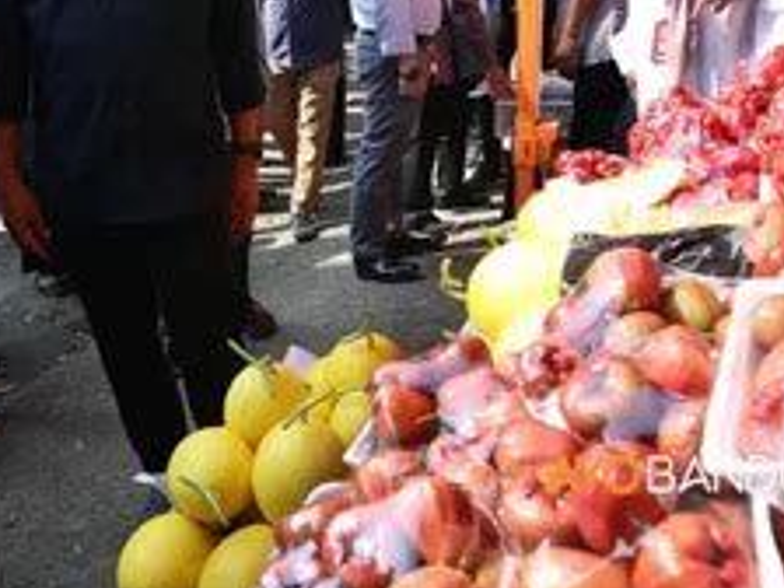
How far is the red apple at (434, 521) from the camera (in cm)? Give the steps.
Edge pixels: (414, 478), (472, 565)
True size ≈ 10.5 cm
Size in pixels = √((472 − 414)² + (565 − 478)²) = 105 px
Focal length ≈ 960 px
Distance = focal length × true size / size in pixels = 960 × 10.5 / 105 = 96.0 cm
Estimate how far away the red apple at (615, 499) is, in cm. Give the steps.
Edge pixels: (613, 443), (613, 554)
True size ≈ 9.9 cm
Size in pixels = 554 − 443 = 111 px
Distance = focal length × true size / size in pixels = 960 × 9.9 / 111 = 85.6 cm
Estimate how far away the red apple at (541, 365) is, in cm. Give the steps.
Edge pixels: (519, 391), (564, 345)
True size ≈ 7.4 cm
Size in pixels = √((564 − 519)² + (391 − 345)²) = 64 px
Distance = focal length × true size / size in pixels = 960 × 7.4 / 64 = 111.0 cm
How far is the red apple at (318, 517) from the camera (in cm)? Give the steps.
Edge pixels: (279, 549), (348, 482)
True size ≈ 11.0 cm
Size in pixels = √((348 − 279)² + (549 − 482)²) = 96 px
Distance = focal length × true size / size in pixels = 960 × 11.0 / 96 = 110.0 cm
